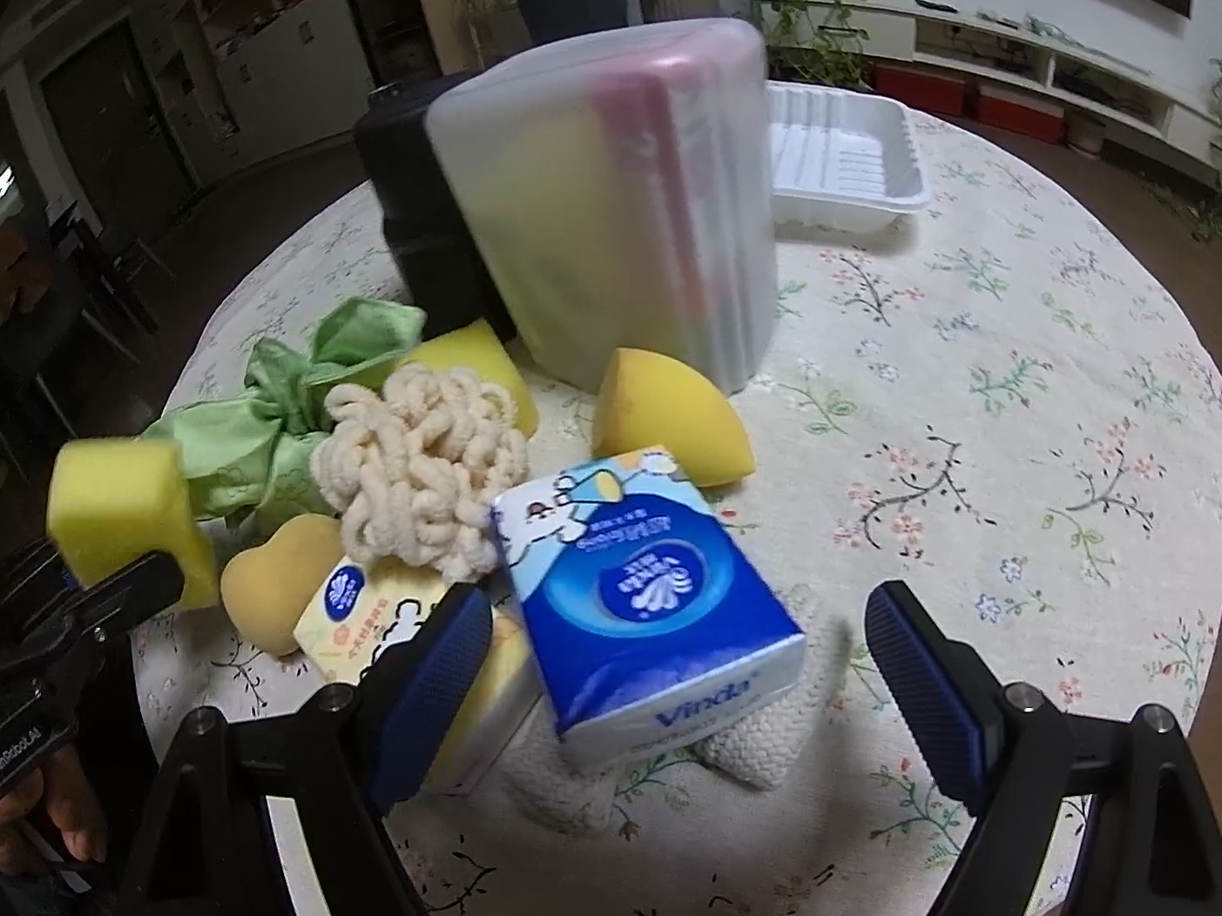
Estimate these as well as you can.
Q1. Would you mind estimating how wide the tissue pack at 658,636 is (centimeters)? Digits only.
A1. 4.6

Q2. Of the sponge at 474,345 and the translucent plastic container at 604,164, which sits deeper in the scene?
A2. sponge

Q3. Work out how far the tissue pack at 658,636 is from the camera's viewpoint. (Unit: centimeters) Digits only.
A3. 9.4

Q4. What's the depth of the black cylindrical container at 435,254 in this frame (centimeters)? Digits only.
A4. 19.7

